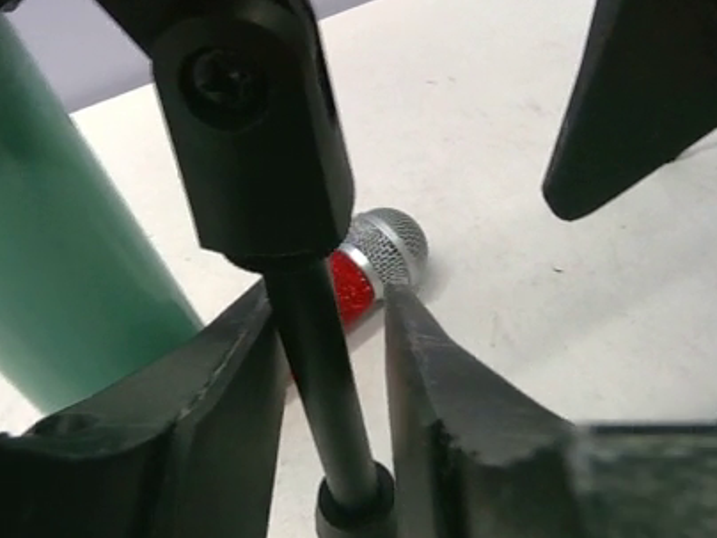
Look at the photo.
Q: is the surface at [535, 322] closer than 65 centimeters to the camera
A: Yes.
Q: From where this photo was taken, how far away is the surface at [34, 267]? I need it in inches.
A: Maybe 4.0 inches.
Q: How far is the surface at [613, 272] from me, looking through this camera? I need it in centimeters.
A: The depth is 39.8 centimeters.
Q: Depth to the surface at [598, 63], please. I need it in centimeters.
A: I'd say 17.3 centimeters.
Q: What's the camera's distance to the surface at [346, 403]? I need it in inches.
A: Estimated at 5.2 inches.
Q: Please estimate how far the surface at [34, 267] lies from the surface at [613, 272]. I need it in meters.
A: My estimate is 0.353 meters.
